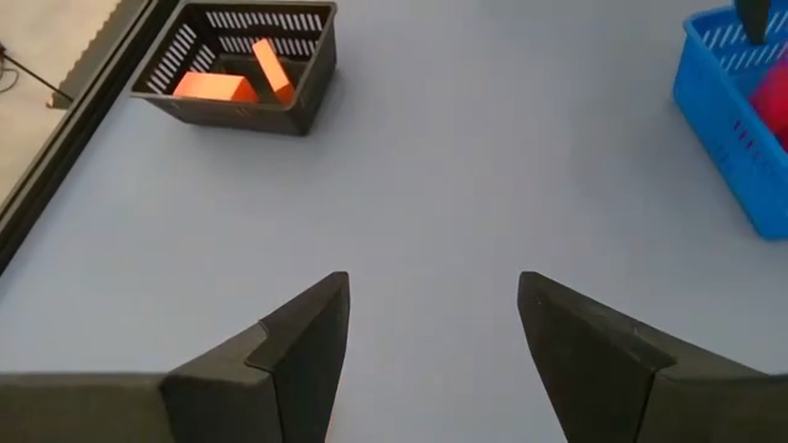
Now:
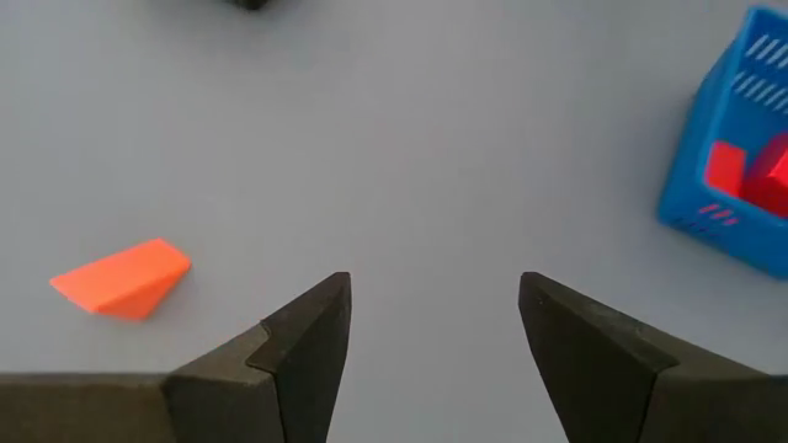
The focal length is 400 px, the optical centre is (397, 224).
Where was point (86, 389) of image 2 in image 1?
on the gripper
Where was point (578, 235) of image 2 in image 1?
[690, 253]
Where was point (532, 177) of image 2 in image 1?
[622, 207]
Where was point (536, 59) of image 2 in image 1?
[582, 88]
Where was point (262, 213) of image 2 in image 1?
[378, 316]
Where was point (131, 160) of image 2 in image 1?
[249, 298]
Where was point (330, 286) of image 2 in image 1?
on the gripper
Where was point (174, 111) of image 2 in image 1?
[271, 242]
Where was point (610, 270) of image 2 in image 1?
[739, 279]
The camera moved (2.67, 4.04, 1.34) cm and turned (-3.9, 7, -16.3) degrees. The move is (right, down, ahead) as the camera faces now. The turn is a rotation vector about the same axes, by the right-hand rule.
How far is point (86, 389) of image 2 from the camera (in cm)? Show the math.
Match in image 1: it moves with the camera, so can't triangulate
Estimated depth ≈ 3.5 cm
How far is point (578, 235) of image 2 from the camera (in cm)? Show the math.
Match in image 1: (690, 253)
Lens distortion: small
With the camera's turn undone = (690, 253) rotated by (3.9, -7, 16.3) degrees = (605, 293)
Shift in y = 293 − 235 = 58 px
Pixels from centre = 293 − 224 = 69 px
Depth = (focal length × move down − pixels from centre × move ahead) ÷ shift = (400 × 4.04 − 69 × 1.34) ÷ 58 = (1616 − 92.46) ÷ 58 = 1523.54 ÷ 58 = 26.3 cm
